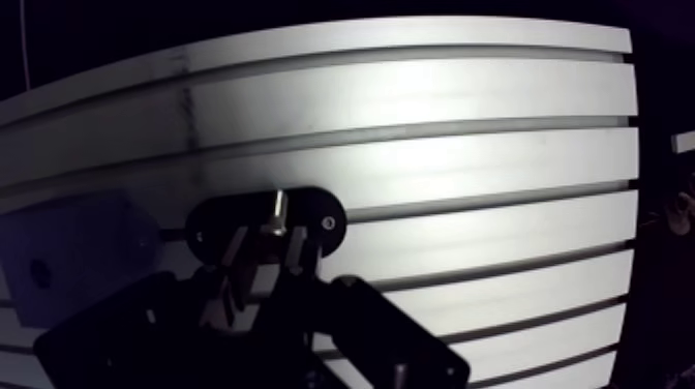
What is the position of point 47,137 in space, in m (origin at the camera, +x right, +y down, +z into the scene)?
(-0.222, -0.051, 0.233)

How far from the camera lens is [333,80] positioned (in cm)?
23.4

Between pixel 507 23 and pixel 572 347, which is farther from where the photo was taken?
pixel 572 347

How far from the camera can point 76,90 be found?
0.228m

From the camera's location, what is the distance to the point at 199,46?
227mm

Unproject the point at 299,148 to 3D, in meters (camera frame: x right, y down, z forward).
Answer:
(-0.027, -0.035, 0.243)

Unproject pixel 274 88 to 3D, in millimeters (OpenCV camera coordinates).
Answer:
(-42, -72, 234)

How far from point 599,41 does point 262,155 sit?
25.7 cm

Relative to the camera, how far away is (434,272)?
26.0 centimetres

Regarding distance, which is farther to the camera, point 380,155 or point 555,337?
point 555,337

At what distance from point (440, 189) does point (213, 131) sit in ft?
0.486

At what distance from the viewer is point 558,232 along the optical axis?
0.257m

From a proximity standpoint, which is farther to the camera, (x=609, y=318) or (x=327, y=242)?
(x=609, y=318)

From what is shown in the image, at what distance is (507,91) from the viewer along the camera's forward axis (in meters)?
0.238

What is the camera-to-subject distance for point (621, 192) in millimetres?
253

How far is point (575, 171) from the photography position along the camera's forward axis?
0.249m

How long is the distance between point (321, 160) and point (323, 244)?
5.1 cm

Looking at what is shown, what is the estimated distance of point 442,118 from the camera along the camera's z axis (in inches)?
9.45

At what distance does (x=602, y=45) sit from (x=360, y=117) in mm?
194

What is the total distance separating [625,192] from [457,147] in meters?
0.151

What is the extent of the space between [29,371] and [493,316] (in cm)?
42.9
